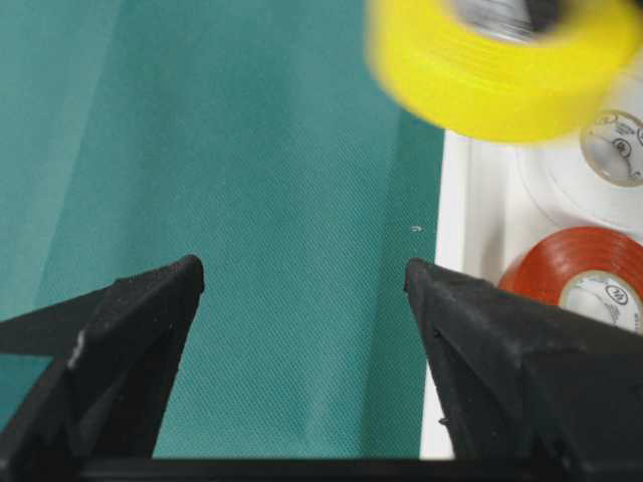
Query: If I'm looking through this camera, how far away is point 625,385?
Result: 8.1 centimeters
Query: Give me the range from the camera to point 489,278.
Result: 27.6 centimeters
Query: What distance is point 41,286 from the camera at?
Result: 25.1 centimeters
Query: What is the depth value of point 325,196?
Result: 27.9 centimeters
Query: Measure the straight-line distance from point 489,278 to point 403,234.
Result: 4.1 centimeters
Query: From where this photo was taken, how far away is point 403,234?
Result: 27.8 centimeters
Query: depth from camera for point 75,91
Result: 27.8 centimeters
